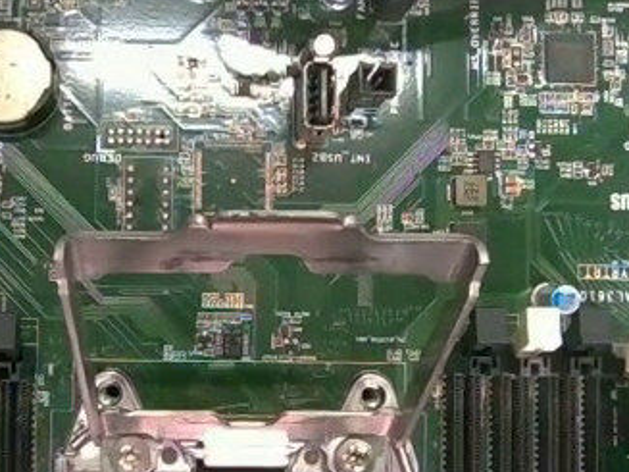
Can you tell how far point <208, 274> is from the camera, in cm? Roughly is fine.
16 centimetres.

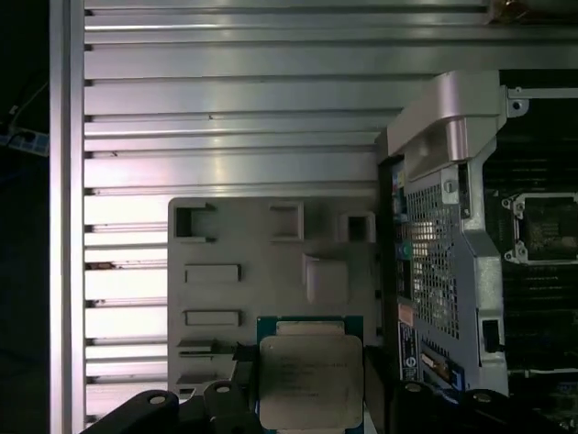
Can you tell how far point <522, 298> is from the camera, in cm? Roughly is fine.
37 centimetres.

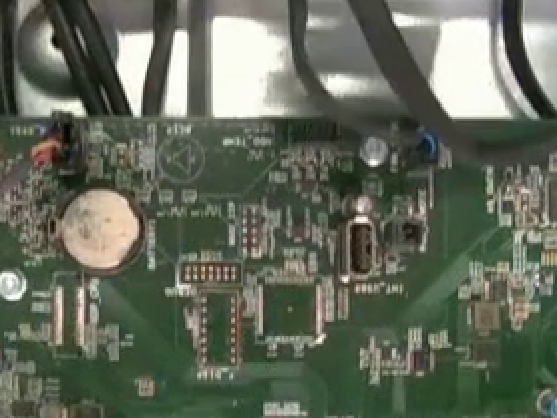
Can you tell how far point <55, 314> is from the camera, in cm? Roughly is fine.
21 centimetres.

